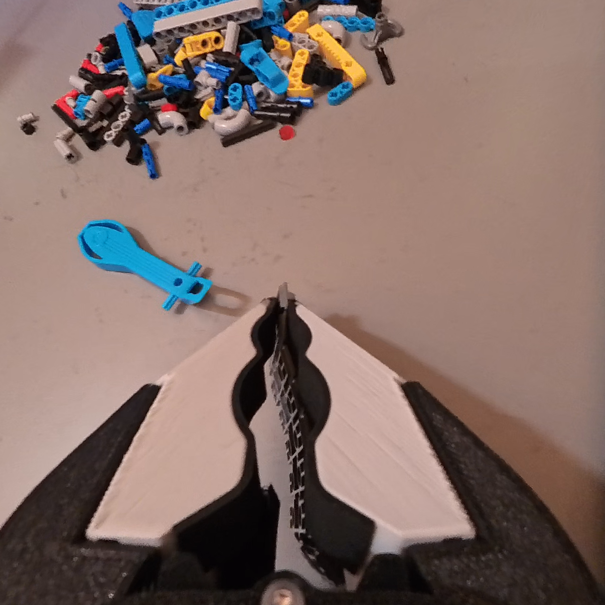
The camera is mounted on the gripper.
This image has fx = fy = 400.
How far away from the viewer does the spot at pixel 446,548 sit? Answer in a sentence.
From the viewpoint of this photo, the spot at pixel 446,548 is 5.9 centimeters away.
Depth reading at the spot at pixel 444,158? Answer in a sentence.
The scene depth at the spot at pixel 444,158 is 20.9 centimeters.
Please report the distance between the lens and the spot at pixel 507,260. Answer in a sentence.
By my estimate, the spot at pixel 507,260 is 18.0 centimeters from the camera.
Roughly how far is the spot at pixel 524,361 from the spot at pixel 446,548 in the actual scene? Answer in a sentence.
Between the spot at pixel 524,361 and the spot at pixel 446,548, the distance is 12.1 centimeters.
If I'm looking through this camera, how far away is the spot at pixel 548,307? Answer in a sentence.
The camera is separated from the spot at pixel 548,307 by 16.8 centimeters.
